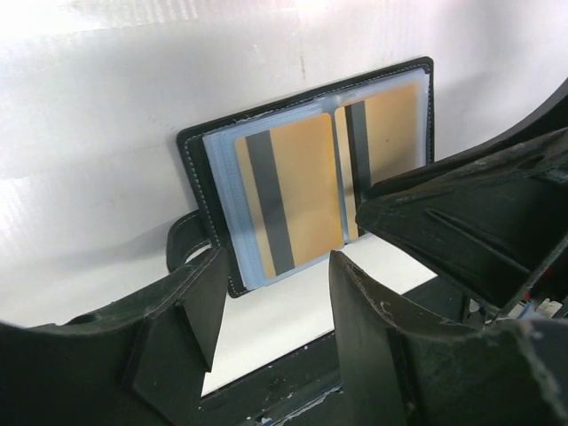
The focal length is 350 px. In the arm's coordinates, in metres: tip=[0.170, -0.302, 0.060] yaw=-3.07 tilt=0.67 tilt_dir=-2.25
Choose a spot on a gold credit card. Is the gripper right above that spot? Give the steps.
Gold credit card: pixel (287, 161)
Spot straight below the gripper: (244, 222)
Gap right in the image ≈ 0.024 m
Gap up in the image ≈ 0.029 m
Image right, in the arm's axes = (cos(yaw), sin(yaw)) = (cos(-3.07), sin(-3.07)) = (-0.997, -0.072)
Image up, in the arm's axes = (-sin(yaw), cos(yaw)) = (0.072, -0.997)
Move = gap right × image right + gap up × image up = 0.024 × (-0.997, -0.072) + 0.029 × (0.072, -0.997) = (-0.022, -0.031) m
Goal = tip + move = (0.170, -0.302) + (-0.022, -0.031) = (0.148, -0.333) m
Length of the move = √((-0.022)² + (-0.031)²) = 0.038 m
Lined up (within 0.02 m)? 0.038 ≥ 0.02, so no
